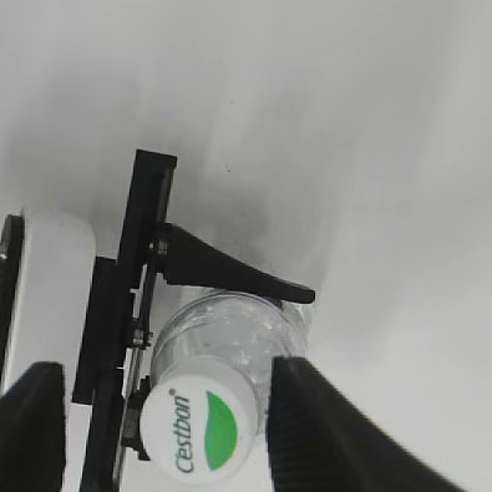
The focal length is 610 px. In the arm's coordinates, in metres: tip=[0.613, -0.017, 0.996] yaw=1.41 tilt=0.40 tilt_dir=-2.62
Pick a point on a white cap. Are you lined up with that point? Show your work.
White cap: at (199, 420)
Where the gripper would land: (232, 319)
Error right in the picture ≈ 0.000 m
Error up in the picture ≈ -0.016 m
Picture right, in the arm's axes = (cos(yaw), sin(yaw)) = (cos(1.41), sin(1.41)) = (0.160, 0.987)
Picture up, in the arm's axes = (-sin(yaw), cos(yaw)) = (-0.987, 0.160)
Move = error right · picture right + error up · picture up = 0.000 · (0.160, 0.987) + (-0.016) · (-0.987, 0.160) = (0.016, -0.003) m
Target = tip + move = (0.613, -0.017) + (0.016, -0.003) = (0.629, -0.020) m
Distance to move = √(0.016² + (-0.003)²) = 0.016 m
Lined up (within 0.02 m)? 0.016 < 0.02, so yes
